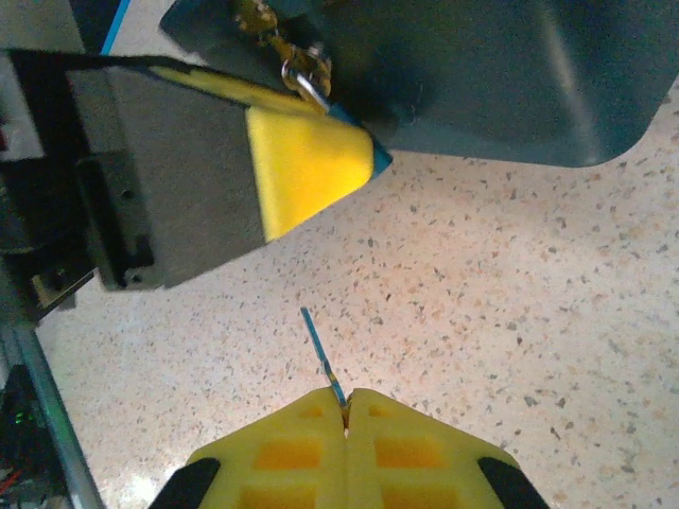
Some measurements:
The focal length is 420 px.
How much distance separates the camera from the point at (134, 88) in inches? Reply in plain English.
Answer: About 3.8 inches from the camera.
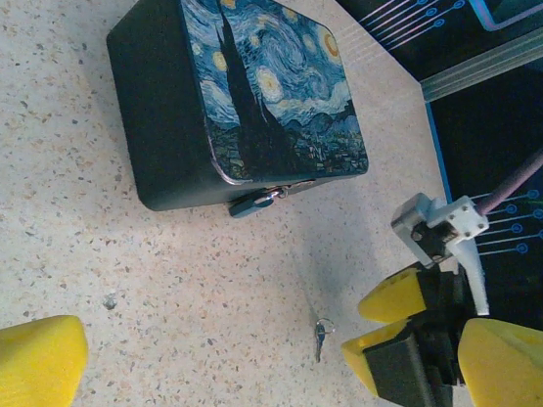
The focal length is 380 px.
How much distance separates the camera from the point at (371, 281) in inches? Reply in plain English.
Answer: About 16.7 inches from the camera.
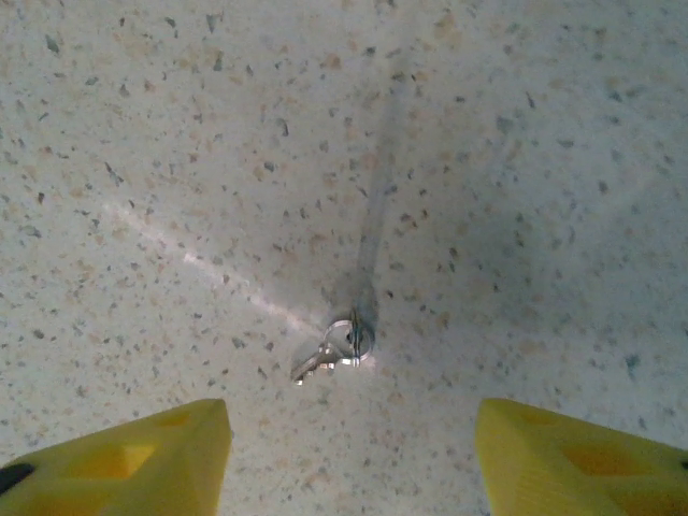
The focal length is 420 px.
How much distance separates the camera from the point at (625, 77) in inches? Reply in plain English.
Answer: About 3.6 inches from the camera.
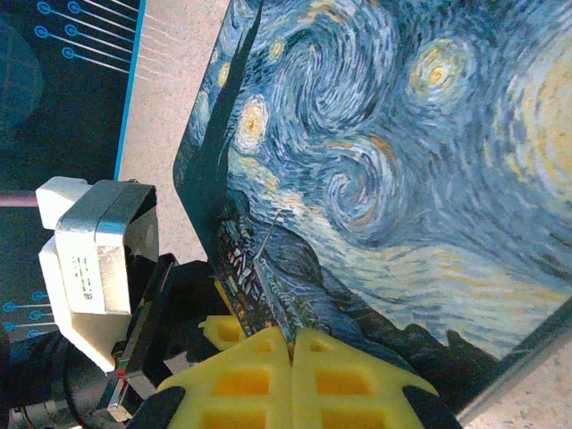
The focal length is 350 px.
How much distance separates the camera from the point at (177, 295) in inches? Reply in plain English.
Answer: About 6.9 inches from the camera.
